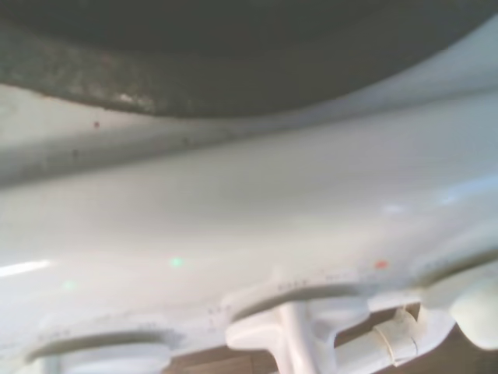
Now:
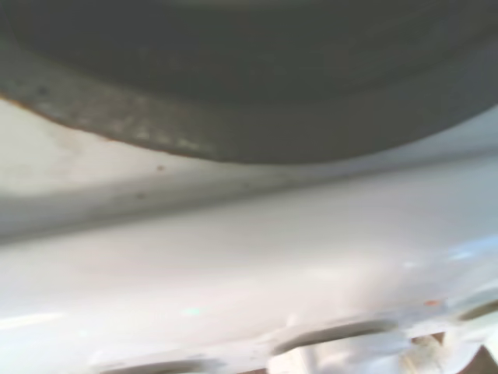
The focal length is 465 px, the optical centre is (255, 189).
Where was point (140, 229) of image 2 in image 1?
[73, 183]
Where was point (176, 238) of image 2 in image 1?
[110, 191]
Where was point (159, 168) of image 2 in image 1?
[95, 124]
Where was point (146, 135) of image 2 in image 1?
[80, 89]
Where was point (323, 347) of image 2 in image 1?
[279, 310]
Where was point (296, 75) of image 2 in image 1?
[235, 26]
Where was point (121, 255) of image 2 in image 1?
[53, 210]
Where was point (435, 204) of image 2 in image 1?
[376, 152]
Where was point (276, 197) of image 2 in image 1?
[214, 149]
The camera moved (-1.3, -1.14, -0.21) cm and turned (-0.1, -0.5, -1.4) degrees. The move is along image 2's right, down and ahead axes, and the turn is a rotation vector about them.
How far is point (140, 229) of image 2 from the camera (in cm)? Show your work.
Same point in image 1: (73, 183)
Lens distortion: small
Corrected for the turn = (73, 183) rotated by (0.1, 0.5, 1.4) degrees = (78, 178)
Shift in x = 78 - 140 = -62 px
Pixels from centre = 78 - 255 = -177 px
Depth = (focal length · move right - pixels from centre · move ahead) / shift = (465 · (-1.3) - (-177) · (-0.21)) / (-62) = (-604.5 - 37.17) / (-62) = -641.67 / (-62) = 10.3 cm
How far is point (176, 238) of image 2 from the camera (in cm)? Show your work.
Same point in image 1: (110, 191)
Lens distortion: small
Corrected for the turn = (110, 191) rotated by (0.1, 0.5, 1.4) degrees = (114, 187)
Shift in x = 114 - 176 = -62 px
Pixels from centre = 114 - 255 = -141 px
Depth = (focal length · move right - pixels from centre · move ahead) / shift = (465 · (-1.3) - (-141) · (-0.21)) / (-62) = (-604.5 - 29.61) / (-62) = -634.11 / (-62) = 10.2 cm
